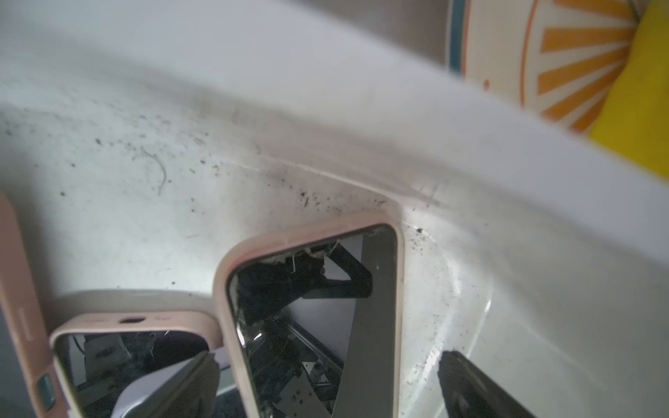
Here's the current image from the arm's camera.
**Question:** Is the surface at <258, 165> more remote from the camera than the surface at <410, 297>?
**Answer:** no

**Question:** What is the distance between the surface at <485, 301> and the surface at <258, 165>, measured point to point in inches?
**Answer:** Best guess: 5.5 in.

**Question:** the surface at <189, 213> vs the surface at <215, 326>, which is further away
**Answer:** Probably the surface at <215, 326>.

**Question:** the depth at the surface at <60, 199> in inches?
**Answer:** About 3.9 in.

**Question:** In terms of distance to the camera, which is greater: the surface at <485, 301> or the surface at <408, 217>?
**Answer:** The more distant is the surface at <485, 301>.

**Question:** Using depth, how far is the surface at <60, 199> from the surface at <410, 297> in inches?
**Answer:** Just about 6.6 in.

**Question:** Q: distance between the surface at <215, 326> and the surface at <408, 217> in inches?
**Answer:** Estimated: 4.5 in.

